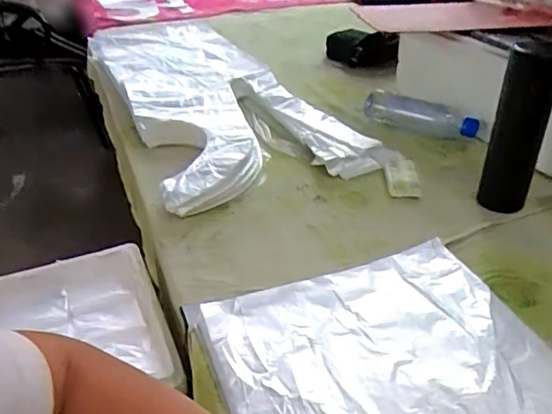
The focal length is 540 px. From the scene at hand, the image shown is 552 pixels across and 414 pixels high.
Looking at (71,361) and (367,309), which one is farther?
(367,309)

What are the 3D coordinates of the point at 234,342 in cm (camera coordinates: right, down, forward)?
(-4.1, 13.5, 53.7)

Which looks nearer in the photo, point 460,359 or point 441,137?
point 460,359

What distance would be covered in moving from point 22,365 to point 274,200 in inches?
21.05

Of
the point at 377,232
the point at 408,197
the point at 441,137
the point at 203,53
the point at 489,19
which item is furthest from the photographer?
the point at 203,53

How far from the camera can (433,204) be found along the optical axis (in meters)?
0.774

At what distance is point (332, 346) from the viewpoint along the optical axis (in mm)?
534

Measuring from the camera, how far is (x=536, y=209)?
75.2 centimetres

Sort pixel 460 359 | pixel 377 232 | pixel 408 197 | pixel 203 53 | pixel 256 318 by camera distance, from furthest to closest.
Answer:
pixel 203 53, pixel 408 197, pixel 377 232, pixel 256 318, pixel 460 359

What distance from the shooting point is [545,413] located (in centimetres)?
45.7

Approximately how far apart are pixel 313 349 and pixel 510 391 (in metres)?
0.182

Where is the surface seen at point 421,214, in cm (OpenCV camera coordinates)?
(20.3, 1.0, 74.9)

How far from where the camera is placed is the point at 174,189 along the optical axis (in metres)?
0.772

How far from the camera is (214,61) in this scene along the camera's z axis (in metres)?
1.261

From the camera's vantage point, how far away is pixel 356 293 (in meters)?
0.595

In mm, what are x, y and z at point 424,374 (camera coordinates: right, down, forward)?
(138, 155, 499)

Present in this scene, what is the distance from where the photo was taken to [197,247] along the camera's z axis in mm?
705

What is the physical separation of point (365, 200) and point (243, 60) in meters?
0.626

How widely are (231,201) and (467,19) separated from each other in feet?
2.542

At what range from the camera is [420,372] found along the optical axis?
50.1cm

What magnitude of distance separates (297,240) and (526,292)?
0.923 feet

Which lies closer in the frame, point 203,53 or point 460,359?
point 460,359

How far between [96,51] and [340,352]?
1.110 meters
